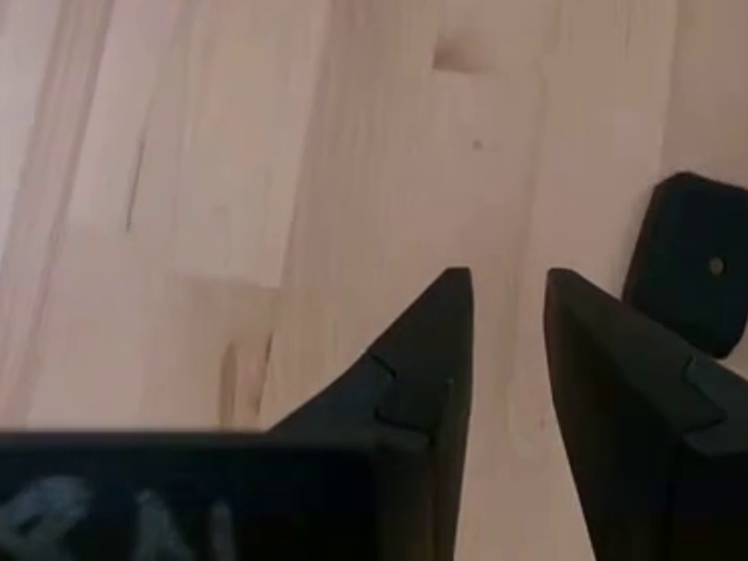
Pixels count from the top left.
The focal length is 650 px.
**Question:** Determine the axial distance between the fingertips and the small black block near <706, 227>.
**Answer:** 11.8cm.

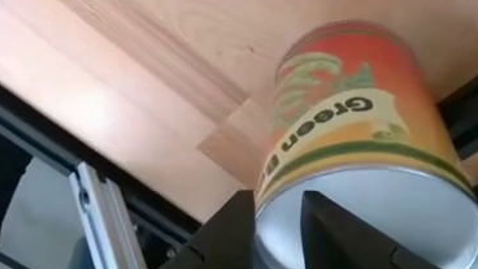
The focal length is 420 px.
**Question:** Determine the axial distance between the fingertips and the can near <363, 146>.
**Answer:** 0.9cm.

